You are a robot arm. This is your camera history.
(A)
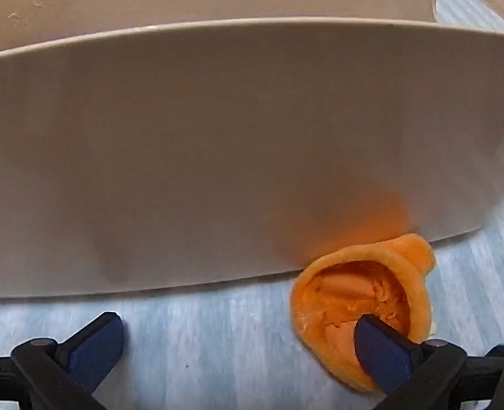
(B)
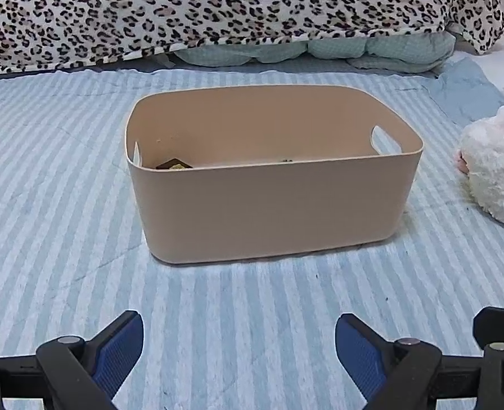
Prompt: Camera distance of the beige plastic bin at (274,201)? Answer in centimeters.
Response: about 37.4 cm

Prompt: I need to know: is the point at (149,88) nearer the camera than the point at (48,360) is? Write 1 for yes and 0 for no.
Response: 0

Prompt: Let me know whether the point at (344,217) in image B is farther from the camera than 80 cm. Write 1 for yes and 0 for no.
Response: 0

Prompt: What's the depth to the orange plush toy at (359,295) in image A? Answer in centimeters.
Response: about 14.5 cm

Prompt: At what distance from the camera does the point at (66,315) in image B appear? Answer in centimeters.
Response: about 34.7 cm

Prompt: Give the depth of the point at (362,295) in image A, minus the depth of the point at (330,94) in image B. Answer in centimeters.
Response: -39.2 cm

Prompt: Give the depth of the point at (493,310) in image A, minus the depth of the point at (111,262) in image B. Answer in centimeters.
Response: -23.6 cm

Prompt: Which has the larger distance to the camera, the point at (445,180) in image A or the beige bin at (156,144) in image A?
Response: the point at (445,180) in image A

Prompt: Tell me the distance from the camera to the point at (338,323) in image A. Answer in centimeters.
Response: about 14.5 cm

